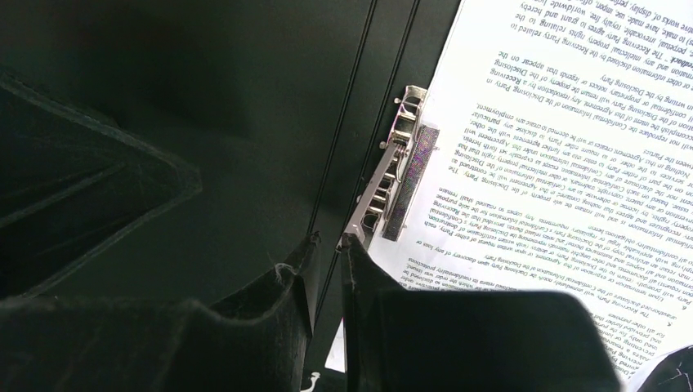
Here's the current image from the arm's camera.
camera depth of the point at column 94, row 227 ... 0.120 m
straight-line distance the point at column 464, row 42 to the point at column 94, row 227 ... 0.176 m
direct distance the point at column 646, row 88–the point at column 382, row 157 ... 0.136 m
